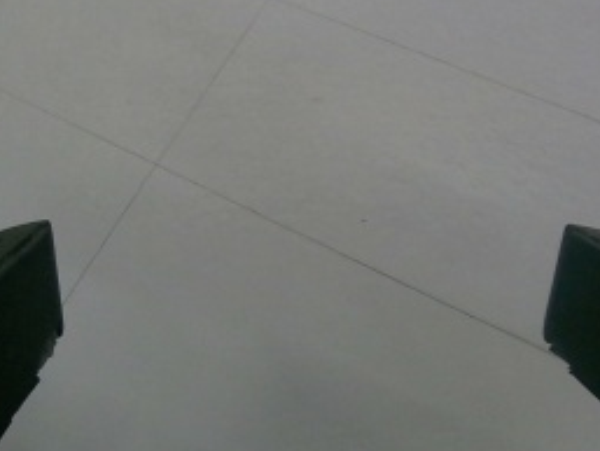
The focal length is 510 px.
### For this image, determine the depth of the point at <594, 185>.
0.194 meters.

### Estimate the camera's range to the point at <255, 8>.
0.215 meters.

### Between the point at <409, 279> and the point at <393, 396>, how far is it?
0.039 meters.

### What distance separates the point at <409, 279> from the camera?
0.177 meters.

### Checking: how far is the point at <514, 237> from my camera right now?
0.184 meters.

